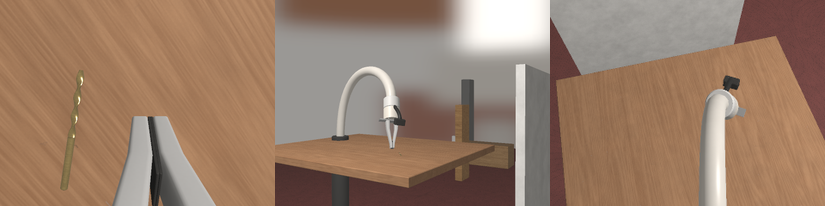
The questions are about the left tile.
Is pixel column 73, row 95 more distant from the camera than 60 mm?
Yes.
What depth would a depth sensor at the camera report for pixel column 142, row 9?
112 mm.
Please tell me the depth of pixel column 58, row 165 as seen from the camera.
114 mm.
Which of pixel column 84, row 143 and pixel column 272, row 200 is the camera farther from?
Pixel column 272, row 200.
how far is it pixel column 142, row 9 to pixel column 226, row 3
46 mm.
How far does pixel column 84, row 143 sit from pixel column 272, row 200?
121 mm.
